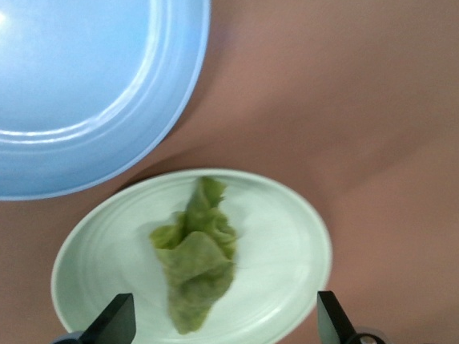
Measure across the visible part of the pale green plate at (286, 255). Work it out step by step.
Real size ≈ 19.3 cm
Edges: (52, 294), (331, 247)
Size in the image = sqrt((331 - 52)^2 + (294 - 247)^2) = 283 px
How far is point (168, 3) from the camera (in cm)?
14.6
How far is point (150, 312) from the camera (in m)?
0.256
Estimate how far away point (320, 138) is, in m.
0.218
